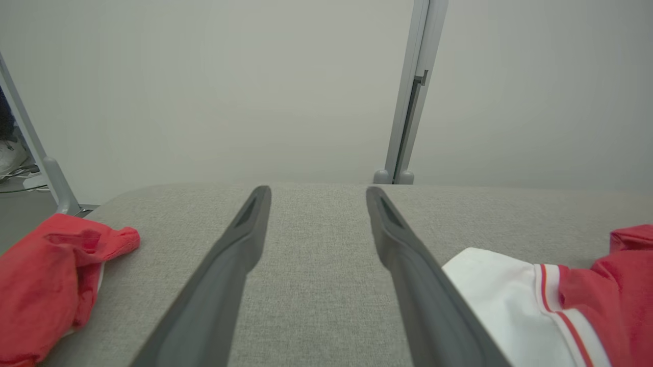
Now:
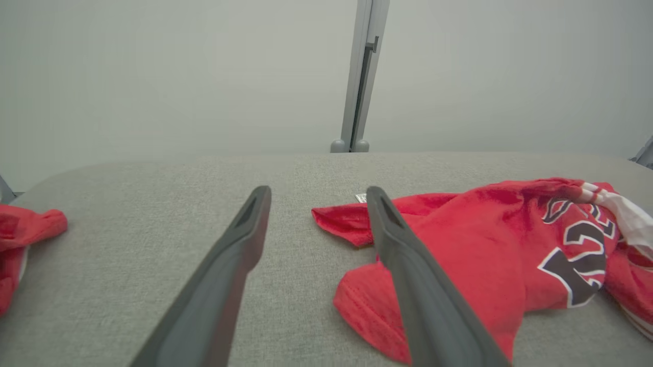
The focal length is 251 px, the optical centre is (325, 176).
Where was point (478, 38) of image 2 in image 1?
[533, 71]
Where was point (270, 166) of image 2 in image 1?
[323, 196]
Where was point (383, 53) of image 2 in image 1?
[432, 86]
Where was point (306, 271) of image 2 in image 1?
[370, 311]
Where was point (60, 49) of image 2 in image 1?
[137, 80]
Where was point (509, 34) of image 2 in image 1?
[567, 67]
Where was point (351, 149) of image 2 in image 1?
[394, 179]
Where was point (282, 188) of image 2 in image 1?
[338, 219]
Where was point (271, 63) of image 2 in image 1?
[321, 96]
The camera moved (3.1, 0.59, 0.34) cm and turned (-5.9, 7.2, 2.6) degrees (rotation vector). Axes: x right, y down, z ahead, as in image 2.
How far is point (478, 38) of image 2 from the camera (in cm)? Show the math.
In image 1: (533, 71)
Lens distortion: too large to triangulate
Depth ≈ 57.9 cm
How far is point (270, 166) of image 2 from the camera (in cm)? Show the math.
In image 1: (323, 196)
Lens distortion: small
Corrected for the turn = (323, 196) rotated by (5.9, -7.2, -2.6) degrees = (292, 171)
Parallax in x = 292 − 270 = 22 px
Pixels from centre = 292 − 325 = -33 px
Depth = (focal length × move right − pixels from centre × move ahead) ÷ parallax = (251 × 3.1 − (-33) × 0.34) ÷ 22 = (778.1 − (-11.22)) ÷ 22 = 789.32 ÷ 22 = 35.9 cm
